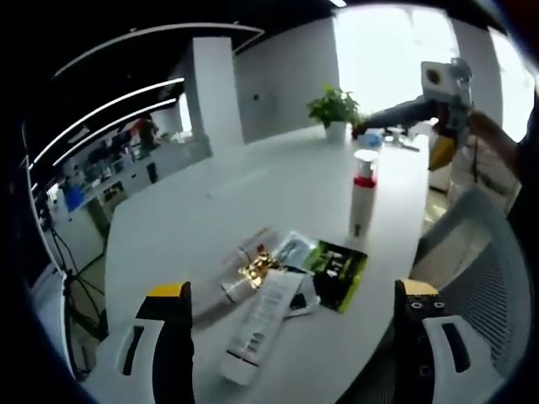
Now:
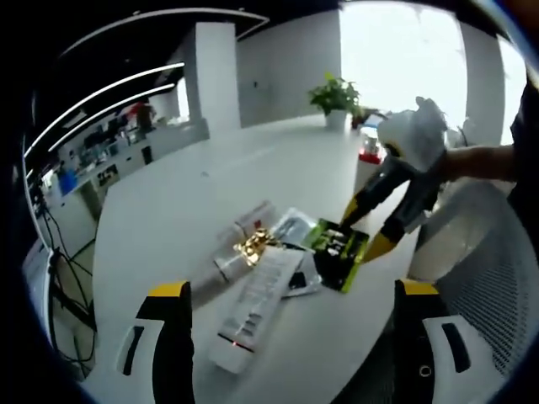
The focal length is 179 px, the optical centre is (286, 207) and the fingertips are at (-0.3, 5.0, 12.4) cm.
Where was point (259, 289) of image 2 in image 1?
[262, 311]
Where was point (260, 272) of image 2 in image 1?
[263, 294]
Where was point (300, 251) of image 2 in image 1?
[300, 273]
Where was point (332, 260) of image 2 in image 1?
[330, 281]
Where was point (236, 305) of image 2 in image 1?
[241, 326]
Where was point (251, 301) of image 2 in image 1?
[255, 322]
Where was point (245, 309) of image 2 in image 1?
[250, 329]
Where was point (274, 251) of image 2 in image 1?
[277, 274]
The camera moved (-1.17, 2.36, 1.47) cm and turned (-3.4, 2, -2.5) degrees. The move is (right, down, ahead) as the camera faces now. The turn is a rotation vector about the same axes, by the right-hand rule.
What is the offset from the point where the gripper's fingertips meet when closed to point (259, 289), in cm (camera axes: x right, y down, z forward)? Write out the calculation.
Match in image 1: (262, 311)
Lens distortion: too large to triangulate
Depth by eye ≈ 19.3 cm
Right of the camera ≈ -3.2 cm
Down from the camera ≈ 9.7 cm
From the fingertips = (right, down, depth) − fingertips = (-3.2, 9.7, 19.3) − (-0.3, 5.0, 12.4) = (-2.9, 4.7, 6.9) cm
Between the fingers? no
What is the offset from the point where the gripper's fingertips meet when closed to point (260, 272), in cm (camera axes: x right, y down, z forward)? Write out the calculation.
Match in image 1: (263, 294)
Lens distortion: small
Corrected for the turn = (263, 294) rotated by (3.4, -2, 2.5) degrees = (254, 280)
Parallax in y = 280 − 272 = 8 px, too small to triangulate
Depth by eye ≈ 21.8 cm
Right of the camera ≈ -3.4 cm
Down from the camera ≈ 8.3 cm
From the fingertips = (right, down, depth) − fingertips = (-3.4, 8.3, 21.8) − (-0.3, 5.0, 12.4) = (-3.1, 3.3, 9.4) cm
Between the fingers? no
